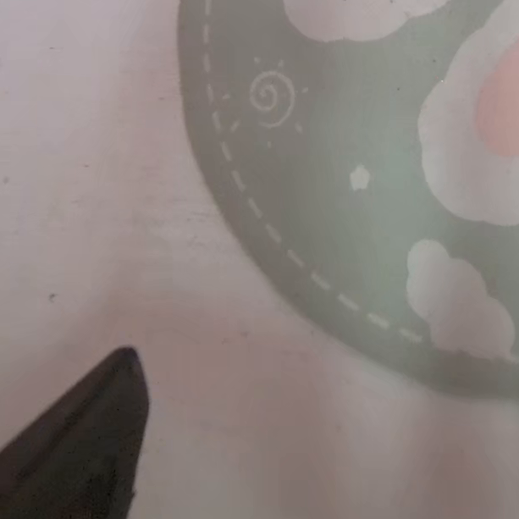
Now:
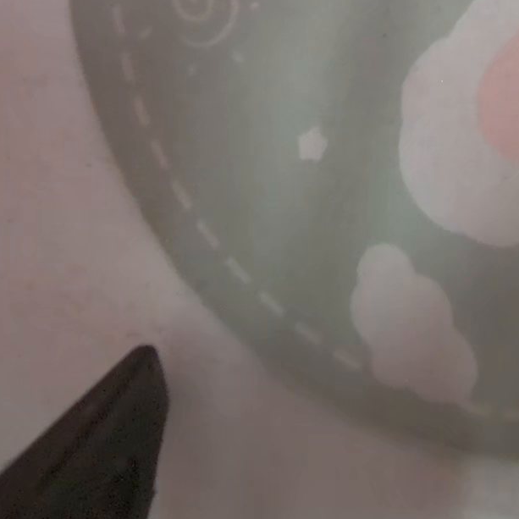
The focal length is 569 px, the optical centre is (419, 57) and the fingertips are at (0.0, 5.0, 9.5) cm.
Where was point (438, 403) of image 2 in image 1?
[488, 358]
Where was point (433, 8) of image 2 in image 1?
[431, 62]
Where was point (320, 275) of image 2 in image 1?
[380, 273]
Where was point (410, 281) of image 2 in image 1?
[448, 265]
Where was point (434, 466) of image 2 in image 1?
[490, 413]
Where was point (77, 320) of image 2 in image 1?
[189, 334]
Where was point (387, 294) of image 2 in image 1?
[433, 278]
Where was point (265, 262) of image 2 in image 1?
[338, 271]
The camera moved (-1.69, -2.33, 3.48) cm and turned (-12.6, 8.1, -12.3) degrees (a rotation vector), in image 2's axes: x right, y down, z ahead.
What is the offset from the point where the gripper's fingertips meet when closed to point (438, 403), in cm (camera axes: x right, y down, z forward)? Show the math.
Match in image 1: (488, 358)
Lens distortion: small
Corrected for the turn = (488, 358) rotated by (12.6, -8.1, 12.3) degrees = (358, 212)
Disparity in y = 212 − 403 = -191 px
Pixels from centre = 212 − 57 = 155 px
Depth = (focal length × move down − pixels from centre × move ahead) ÷ disparity = (569 × (-2.33) − 155 × 3.48) ÷ (-191) = (-1325.77 − 539.4) ÷ (-191) = -1865.17 ÷ (-191) = 9.8 cm
Right of the camera ≈ 0.3 cm
Down from the camera ≈ 5.6 cm
From the fingertips = (right, down, depth) − fingertips = (0.3, 5.6, 9.8) − (0.0, 5.0, 9.5) = (0.3, 0.6, 0.3) cm
Between the fingers? yes
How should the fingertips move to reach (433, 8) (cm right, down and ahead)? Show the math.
Match in image 1: (431, 62)
Lens distortion: small
Corrected for the turn = (431, 62) rotated by (12.6, -8.1, 12.3) degrees = (362, -71)
Disparity in y = -71 − 8 = -79 px
Pixels from centre = -71 − 57 = -128 px
Depth = (focal length × move down − pixels from centre × move ahead) ÷ disparity = (569 × (-2.33) − (-128) × 3.48) ÷ (-79) = (-1325.77 − (-445.44)) ÷ (-79) = -880.33 ÷ (-79) = 11.1 cm
Right of the camera = (x − centre x) × depth ÷ focal length = (433 − 419) × 11.1 ÷ 569 = 0.3 cm
Down from the camera = (y − centre y) × depth ÷ focal length = (8 − 57) × 11.1 ÷ 569 = -1.0 cm
From the fingertips = (right, down, depth) − fingertips = (0.3, -1.0, 11.1) − (0.0, 5.0, 9.5) = (0.3, -6.0, 1.6) cm
Between the fingers? no
